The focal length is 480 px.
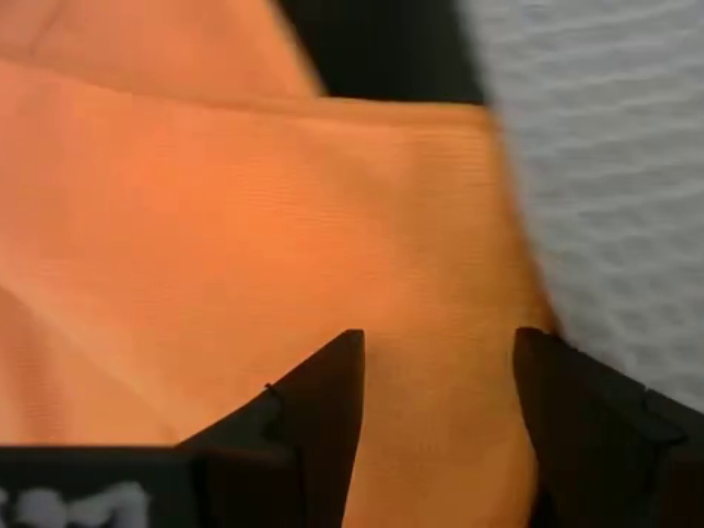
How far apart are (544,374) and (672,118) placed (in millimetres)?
62

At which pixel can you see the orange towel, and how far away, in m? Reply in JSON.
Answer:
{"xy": [216, 220], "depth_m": 0.160}

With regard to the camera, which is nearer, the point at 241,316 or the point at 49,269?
the point at 241,316

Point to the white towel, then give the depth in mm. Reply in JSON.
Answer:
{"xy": [684, 192], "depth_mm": 93}

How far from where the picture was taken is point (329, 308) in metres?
0.14

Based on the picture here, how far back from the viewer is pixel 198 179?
165 millimetres

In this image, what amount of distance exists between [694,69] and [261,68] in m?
0.12

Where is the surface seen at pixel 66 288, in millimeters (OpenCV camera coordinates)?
(-106, 9, 186)

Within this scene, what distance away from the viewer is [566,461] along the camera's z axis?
0.08 m

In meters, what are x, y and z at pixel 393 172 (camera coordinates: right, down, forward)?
(0.012, -0.025, 0.129)

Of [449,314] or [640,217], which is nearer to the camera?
[640,217]

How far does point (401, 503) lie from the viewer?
0.12m

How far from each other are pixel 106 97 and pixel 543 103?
0.533 ft

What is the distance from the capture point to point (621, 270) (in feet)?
0.32

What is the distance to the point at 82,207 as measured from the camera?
187 mm

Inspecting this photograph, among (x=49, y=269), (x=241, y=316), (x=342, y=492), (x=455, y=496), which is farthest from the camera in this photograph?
(x=49, y=269)

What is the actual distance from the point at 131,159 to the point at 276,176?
0.07 m

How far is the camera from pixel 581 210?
3.97 inches

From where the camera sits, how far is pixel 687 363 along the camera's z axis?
0.293 ft
